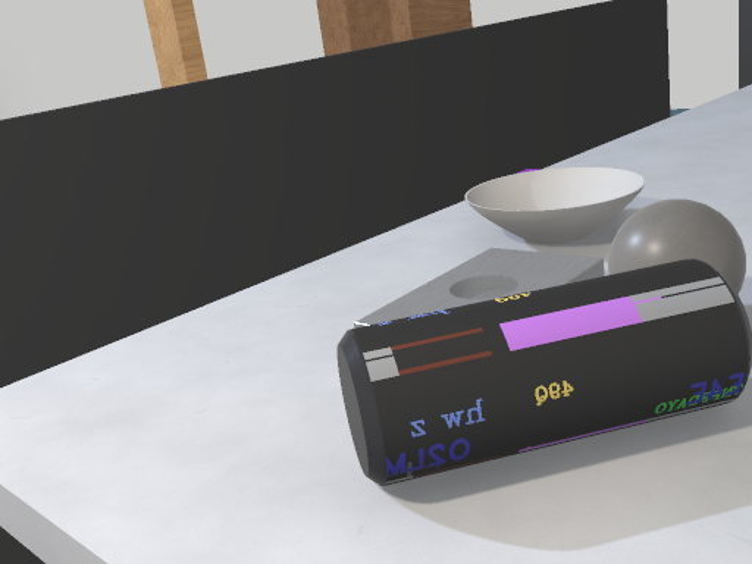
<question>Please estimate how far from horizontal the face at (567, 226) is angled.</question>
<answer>40 degrees</answer>
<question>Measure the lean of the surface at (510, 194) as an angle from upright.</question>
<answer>47 degrees</answer>
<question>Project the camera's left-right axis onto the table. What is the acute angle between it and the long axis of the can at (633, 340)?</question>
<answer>12 degrees</answer>
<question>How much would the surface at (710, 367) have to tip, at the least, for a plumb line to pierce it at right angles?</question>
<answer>89 degrees</answer>
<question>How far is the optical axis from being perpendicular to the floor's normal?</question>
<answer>18 degrees</answer>
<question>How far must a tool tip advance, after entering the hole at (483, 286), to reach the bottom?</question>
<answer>7 millimetres</answer>
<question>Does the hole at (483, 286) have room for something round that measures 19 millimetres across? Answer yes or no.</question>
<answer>Yes</answer>
